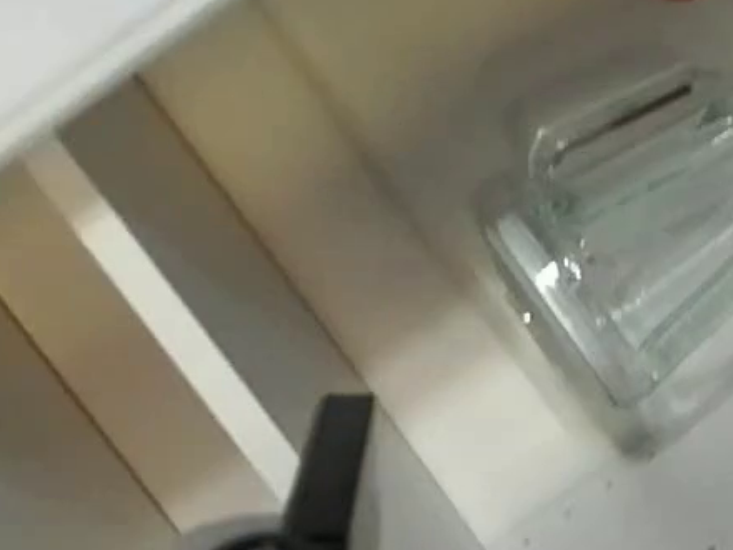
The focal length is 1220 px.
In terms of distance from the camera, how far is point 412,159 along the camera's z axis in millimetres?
789

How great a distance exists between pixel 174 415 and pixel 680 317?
33.7 cm

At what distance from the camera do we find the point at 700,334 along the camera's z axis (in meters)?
0.68

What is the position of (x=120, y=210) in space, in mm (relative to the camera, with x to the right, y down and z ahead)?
(-108, -29, 557)

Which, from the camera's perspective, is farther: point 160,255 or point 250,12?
point 250,12

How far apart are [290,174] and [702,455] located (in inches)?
12.30

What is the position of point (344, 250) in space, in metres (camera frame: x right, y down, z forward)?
(-0.013, -0.016, 0.796)

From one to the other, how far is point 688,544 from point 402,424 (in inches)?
10.02

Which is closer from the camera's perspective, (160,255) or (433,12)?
(160,255)

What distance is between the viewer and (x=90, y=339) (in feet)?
2.65

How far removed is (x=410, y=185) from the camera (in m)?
0.79

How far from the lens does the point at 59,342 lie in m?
0.81

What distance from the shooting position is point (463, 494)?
2.642ft

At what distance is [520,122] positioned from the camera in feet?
2.56

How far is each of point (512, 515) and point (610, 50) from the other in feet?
1.02

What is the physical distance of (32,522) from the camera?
0.67 meters

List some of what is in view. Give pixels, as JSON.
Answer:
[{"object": "glass bottle", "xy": [685, 220]}]
